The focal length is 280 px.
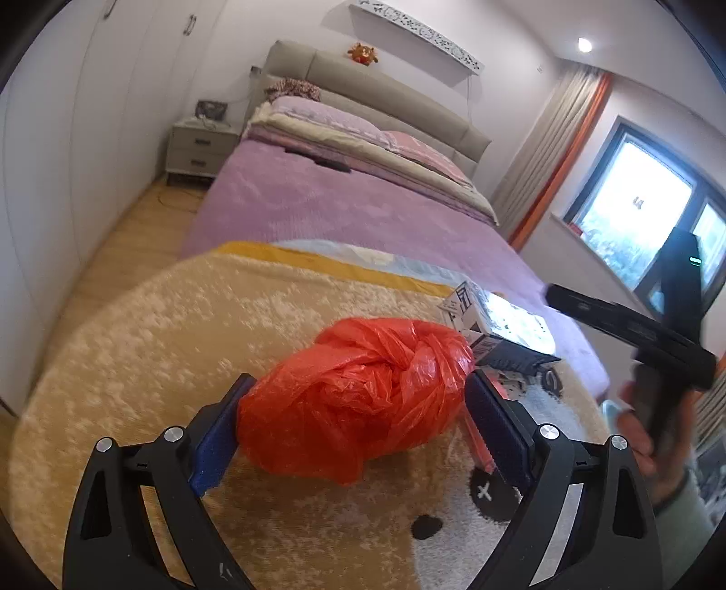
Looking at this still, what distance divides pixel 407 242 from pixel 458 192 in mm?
988

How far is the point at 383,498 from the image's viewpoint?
0.384ft

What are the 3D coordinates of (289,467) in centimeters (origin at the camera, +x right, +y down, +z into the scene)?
(-2.6, 5.9, 8.4)

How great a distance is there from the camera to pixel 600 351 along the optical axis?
4.805 feet

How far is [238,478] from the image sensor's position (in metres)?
0.095

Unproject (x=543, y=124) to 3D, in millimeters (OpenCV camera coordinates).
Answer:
(1744, -1712, 1878)

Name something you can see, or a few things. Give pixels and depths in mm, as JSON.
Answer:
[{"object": "crumpled red plastic bag", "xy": [359, 395], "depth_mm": 95}, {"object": "fluffy beige blanket", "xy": [182, 327], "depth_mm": 130}]

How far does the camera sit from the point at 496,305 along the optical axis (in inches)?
8.27

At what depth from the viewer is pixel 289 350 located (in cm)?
15.3

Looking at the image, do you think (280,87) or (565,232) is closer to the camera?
(280,87)

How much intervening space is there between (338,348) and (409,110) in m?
2.158

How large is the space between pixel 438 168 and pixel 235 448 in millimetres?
1796

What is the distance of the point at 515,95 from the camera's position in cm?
181.4

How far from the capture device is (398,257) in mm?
311

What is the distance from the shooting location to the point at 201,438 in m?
0.064

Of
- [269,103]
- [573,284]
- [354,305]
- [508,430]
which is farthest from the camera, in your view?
[573,284]

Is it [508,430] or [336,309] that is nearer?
[508,430]

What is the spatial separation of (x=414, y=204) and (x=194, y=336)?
1.277 m
